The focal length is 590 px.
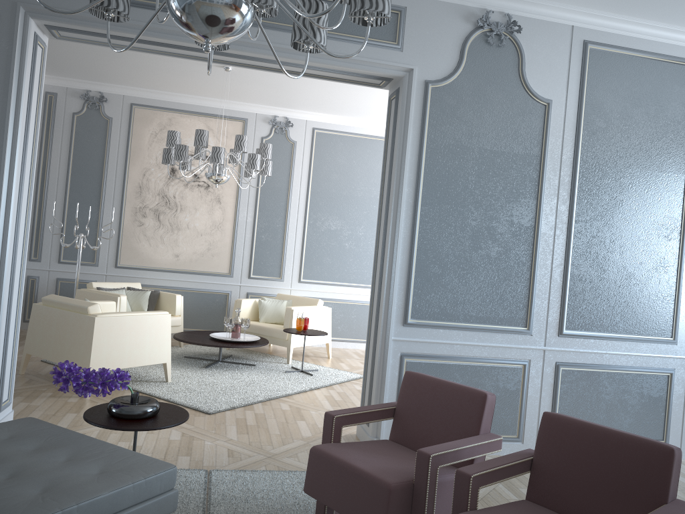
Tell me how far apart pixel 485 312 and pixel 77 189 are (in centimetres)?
488

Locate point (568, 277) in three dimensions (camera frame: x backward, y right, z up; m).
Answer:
(-3.65, 1.39, -0.19)

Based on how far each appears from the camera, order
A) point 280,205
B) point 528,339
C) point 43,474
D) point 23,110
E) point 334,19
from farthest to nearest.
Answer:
1. point 280,205
2. point 528,339
3. point 334,19
4. point 23,110
5. point 43,474

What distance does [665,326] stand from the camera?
12.5ft

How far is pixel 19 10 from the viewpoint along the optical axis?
302 cm

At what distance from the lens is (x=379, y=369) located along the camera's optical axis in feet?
11.3

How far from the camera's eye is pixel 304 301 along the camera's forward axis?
6.43 metres

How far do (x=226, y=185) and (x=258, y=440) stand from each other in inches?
154

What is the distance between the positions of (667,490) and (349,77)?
8.77 feet

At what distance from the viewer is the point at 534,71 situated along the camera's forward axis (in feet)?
11.9

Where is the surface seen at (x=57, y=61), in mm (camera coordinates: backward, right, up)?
(-5813, -2796, 1809)

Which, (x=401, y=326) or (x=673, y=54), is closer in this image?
(x=401, y=326)

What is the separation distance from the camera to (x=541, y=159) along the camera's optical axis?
3.62 meters

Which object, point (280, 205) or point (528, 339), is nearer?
point (528, 339)

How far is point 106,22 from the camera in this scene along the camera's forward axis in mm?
3126

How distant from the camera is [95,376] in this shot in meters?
2.35

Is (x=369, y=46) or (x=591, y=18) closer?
(x=369, y=46)

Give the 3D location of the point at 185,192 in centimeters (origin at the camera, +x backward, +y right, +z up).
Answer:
(-673, -178, 61)

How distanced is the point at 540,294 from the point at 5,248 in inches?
119

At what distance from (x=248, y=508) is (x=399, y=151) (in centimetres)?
205

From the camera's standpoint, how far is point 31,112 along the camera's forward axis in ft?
10.3

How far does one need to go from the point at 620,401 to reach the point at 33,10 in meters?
4.06

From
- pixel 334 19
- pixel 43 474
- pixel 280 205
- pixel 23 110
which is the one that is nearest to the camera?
pixel 43 474
